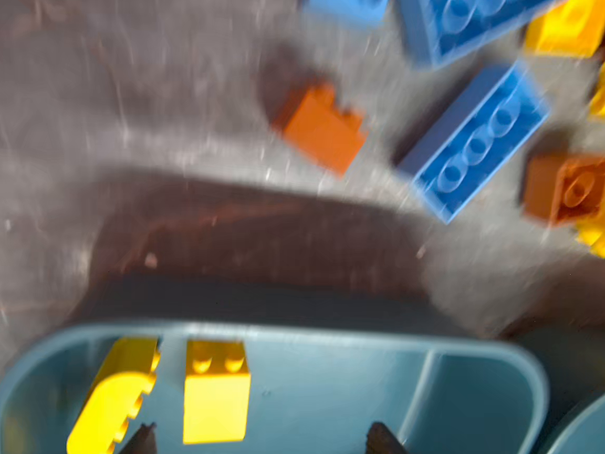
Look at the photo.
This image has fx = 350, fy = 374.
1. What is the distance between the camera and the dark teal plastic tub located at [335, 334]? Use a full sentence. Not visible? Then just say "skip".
In this image, the depth of the dark teal plastic tub located at [335, 334] is roughly 14 cm.
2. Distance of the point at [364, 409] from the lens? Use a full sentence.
The estimated depth of the point at [364, 409] from the camera is 24 cm.
